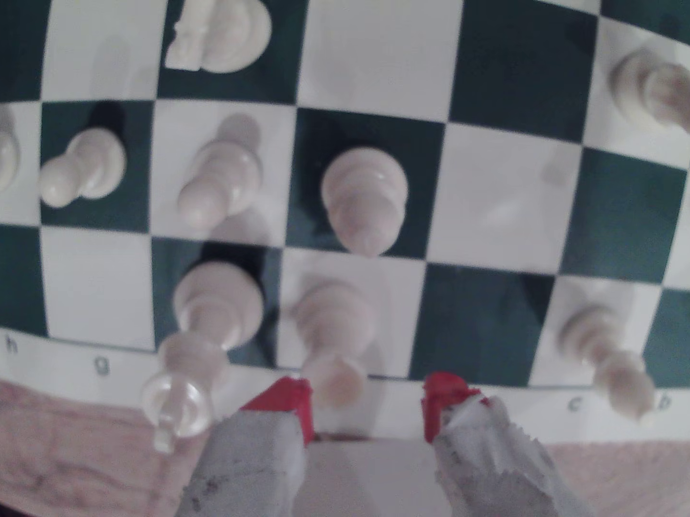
1. between the spot at (x=476, y=206) and the spot at (x=53, y=174) which is further from camera
The spot at (x=476, y=206) sits farther back.
2. Quick sanity check: the spot at (x=393, y=346) more than 5 inches out from the camera? Return a boolean.
true
3. Distance of the spot at (x=450, y=295) from the lens?
Approximately 6.0 inches.
4. Where along the depth axis is the spot at (x=433, y=188), counting from the camera?
It's 5.5 inches away.
